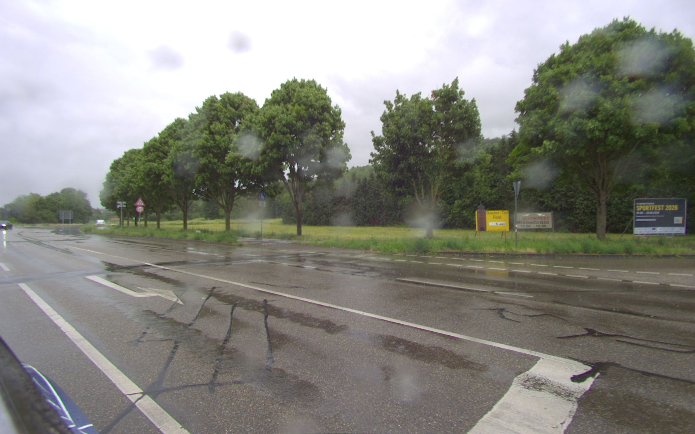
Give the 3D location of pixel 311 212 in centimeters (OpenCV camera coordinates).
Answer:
(-584, -56, 6995)

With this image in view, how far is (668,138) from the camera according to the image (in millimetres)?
16556

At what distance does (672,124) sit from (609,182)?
5.59 m

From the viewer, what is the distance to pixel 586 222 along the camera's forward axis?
36.5m

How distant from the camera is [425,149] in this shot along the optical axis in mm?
20099

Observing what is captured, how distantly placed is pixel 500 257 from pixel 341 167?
38.9 feet

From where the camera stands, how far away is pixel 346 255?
18.2m

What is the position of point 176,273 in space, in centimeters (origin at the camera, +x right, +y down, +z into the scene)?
(-441, 148, 959)

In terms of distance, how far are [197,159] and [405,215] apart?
3361 cm

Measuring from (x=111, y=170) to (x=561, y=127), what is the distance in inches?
2567

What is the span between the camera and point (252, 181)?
117ft

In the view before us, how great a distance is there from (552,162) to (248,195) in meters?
23.1

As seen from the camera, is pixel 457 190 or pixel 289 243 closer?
pixel 457 190

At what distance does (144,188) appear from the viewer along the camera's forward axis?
126ft

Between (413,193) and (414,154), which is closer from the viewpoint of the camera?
(414,154)

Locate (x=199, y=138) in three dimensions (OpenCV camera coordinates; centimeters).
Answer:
(-1155, -609, 2930)

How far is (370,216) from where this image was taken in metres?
58.1

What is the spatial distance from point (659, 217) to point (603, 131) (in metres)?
9.31

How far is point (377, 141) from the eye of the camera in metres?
22.3

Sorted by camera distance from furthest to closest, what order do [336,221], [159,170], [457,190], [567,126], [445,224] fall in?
[336,221] > [445,224] > [159,170] > [457,190] > [567,126]

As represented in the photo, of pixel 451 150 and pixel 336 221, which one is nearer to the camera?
pixel 451 150

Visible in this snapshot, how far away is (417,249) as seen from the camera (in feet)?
52.9

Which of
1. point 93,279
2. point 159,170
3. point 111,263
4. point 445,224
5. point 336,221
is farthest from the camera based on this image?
point 336,221
